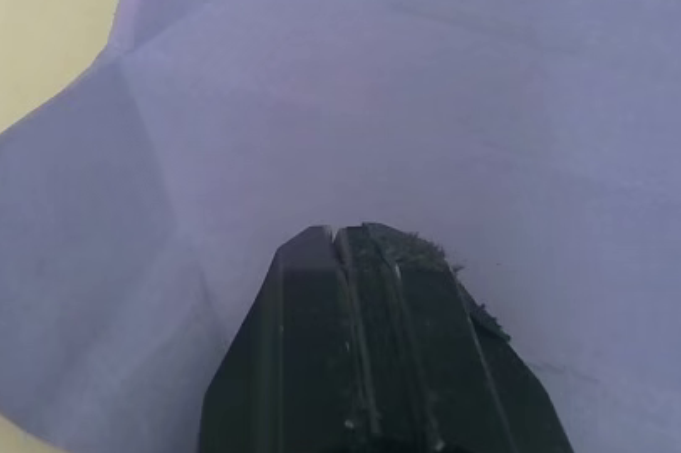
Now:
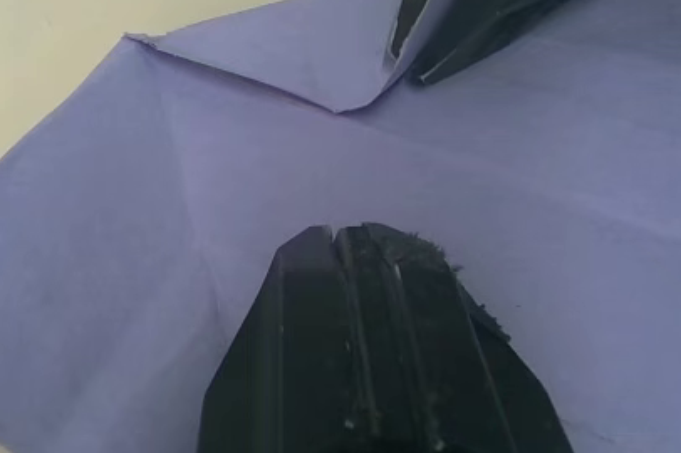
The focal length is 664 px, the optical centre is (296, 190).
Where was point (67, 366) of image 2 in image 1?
[70, 344]
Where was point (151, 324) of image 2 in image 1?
[151, 303]
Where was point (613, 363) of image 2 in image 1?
[597, 331]
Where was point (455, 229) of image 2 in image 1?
[444, 207]
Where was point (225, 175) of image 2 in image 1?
[220, 159]
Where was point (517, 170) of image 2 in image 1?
[503, 149]
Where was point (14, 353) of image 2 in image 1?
[18, 332]
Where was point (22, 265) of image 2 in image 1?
[24, 248]
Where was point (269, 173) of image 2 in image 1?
[262, 157]
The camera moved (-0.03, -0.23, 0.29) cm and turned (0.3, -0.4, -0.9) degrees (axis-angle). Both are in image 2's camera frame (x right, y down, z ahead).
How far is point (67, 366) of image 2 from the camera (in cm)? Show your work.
In image 1: (70, 344)
Lens distortion: small
Corrected for the turn = (70, 344) rotated by (-0.3, 0.4, 0.9) degrees = (72, 344)
Disparity in y = 344 - 366 = -22 px
Pixels from centre = 344 - 190 = 154 px
Depth = (focal length · move down - pixels from centre · move ahead) / disparity = (664 · (-0.23) - 154 · 0.29) / (-22) = (-152.72 - 44.66) / (-22) = -197.38 / (-22) = 9.0 cm
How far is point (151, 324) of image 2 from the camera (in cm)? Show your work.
In image 1: (151, 303)
Lens distortion: small
Corrected for the turn = (151, 303) rotated by (-0.3, 0.4, 0.9) degrees = (154, 304)
Disparity in y = 304 - 324 = -20 px
Pixels from centre = 304 - 190 = 114 px
Depth = (focal length · move down - pixels from centre · move ahead) / disparity = (664 · (-0.23) - 114 · 0.29) / (-20) = (-152.72 - 33.06) / (-20) = -185.78 / (-20) = 9.3 cm
